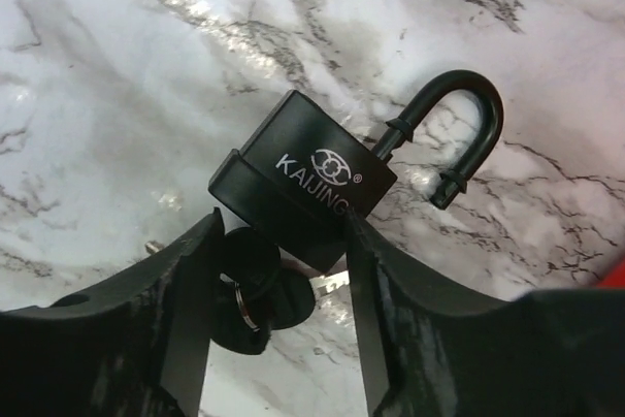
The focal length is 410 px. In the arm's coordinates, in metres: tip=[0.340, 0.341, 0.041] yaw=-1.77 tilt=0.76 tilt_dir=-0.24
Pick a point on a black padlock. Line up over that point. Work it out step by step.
Black padlock: pixel (302, 174)
Spot straight below the gripper: (283, 225)
Gap right in the picture ≈ 0.006 m
Gap up in the picture ≈ 0.019 m
Picture right, in the arm's axes = (cos(yaw), sin(yaw)) = (cos(-1.77), sin(-1.77)) = (-0.198, -0.980)
Picture up, in the arm's axes = (-sin(yaw), cos(yaw)) = (0.980, -0.198)
Move = gap right × picture right + gap up × picture up = 0.006 × (-0.198, -0.980) + 0.019 × (0.980, -0.198) = (0.017, -0.010) m
Goal = tip + move = (0.340, 0.341) + (0.017, -0.010) = (0.357, 0.331) m
Length of the move = √(0.017² + (-0.010)²) = 0.01972 m
Lined up already (within 0.02 m)? 0.01972 < 0.02, so yes
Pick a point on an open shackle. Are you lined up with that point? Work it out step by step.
Open shackle: pixel (493, 118)
Spot straight below the gripper: (283, 225)
Gap right in the picture ≈ 0.086 m
Gap up in the picture ≈ 0.039 m
Picture right, in the arm's axes = (cos(yaw), sin(yaw)) = (cos(-1.77), sin(-1.77)) = (-0.198, -0.980)
Picture up, in the arm's axes = (-sin(yaw), cos(yaw)) = (0.980, -0.198)
Move = gap right × picture right + gap up × picture up = 0.086 × (-0.198, -0.980) + 0.039 × (0.980, -0.198) = (0.021, -0.092) m
Goal = tip + move = (0.340, 0.341) + (0.021, -0.092) = (0.361, 0.249) m
Length of the move = √(0.021² + (-0.092)²) = 0.094 m
Lined up (within 0.02 m)? 0.094 ≥ 0.02, so no
